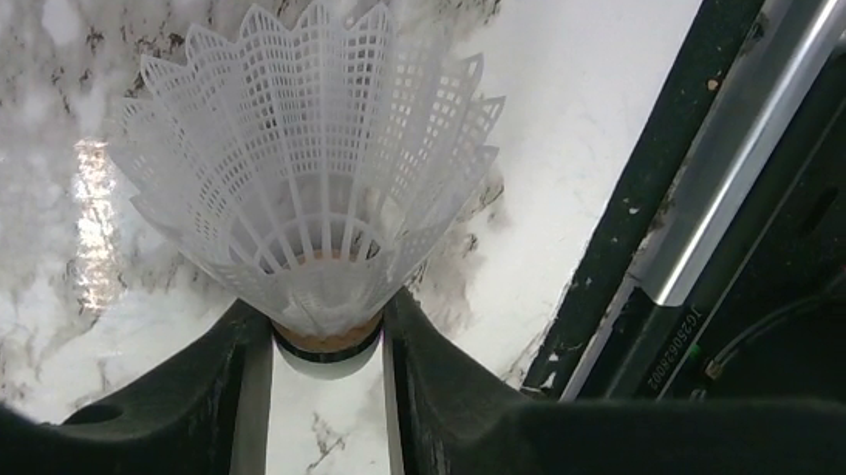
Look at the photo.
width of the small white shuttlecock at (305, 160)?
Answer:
72 mm
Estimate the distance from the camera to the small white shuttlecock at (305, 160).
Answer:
134 mm
